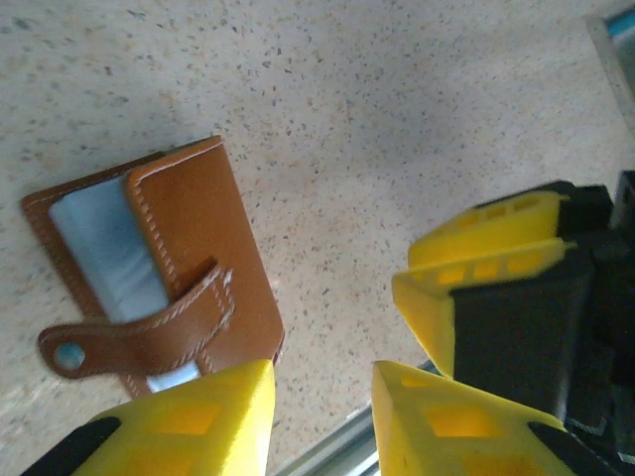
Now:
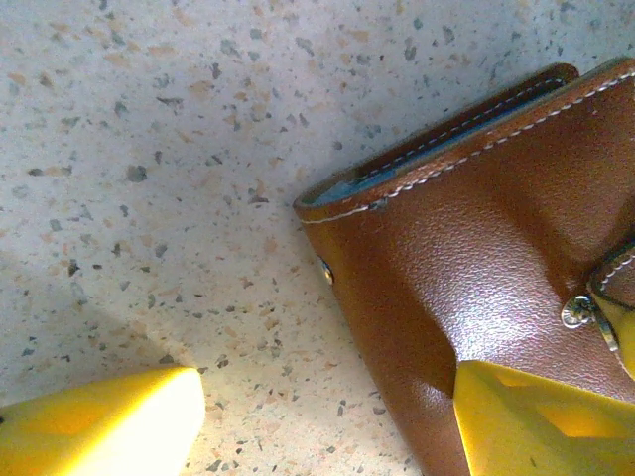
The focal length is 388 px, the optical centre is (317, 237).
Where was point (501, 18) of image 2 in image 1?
[325, 121]
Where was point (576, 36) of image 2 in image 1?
[356, 130]
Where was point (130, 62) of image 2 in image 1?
[178, 129]
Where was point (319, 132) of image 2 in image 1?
[251, 162]
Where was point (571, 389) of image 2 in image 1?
on the gripper
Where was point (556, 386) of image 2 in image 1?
on the gripper
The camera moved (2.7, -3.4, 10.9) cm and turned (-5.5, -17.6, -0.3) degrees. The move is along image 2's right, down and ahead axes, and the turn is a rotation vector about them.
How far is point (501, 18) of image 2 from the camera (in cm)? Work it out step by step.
Same point in image 1: (325, 121)
Lens distortion: small
Corrected for the turn = (325, 121) rotated by (5.5, 17.6, 0.3) degrees = (452, 71)
Parallax in y = 71 − 18 = 53 px
Pixels from centre = 71 − 237 = -166 px
Depth = (focal length × move down − pixels from centre × move ahead) ÷ parallax = (388 × (-3.4) − (-166) × 10.9) ÷ 53 = (-1319.2 − (-1809.4)) ÷ 53 = 490.2 ÷ 53 = 9.2 cm
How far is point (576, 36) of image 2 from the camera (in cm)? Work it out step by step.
Same point in image 1: (356, 130)
Lens distortion: small
Corrected for the turn = (356, 130) rotated by (5.5, 17.6, 0.3) degrees = (489, 78)
Parallax in x = 489 − 576 = -87 px
Pixels from centre = 489 − 317 = 172 px
Depth = (focal length × move right − pixels from centre × move ahead) ÷ parallax = (388 × 2.7 − 172 × 10.9) ÷ (-87) = (1047.6 − 1874.8) ÷ (-87) = -827.2 ÷ (-87) = 9.5 cm
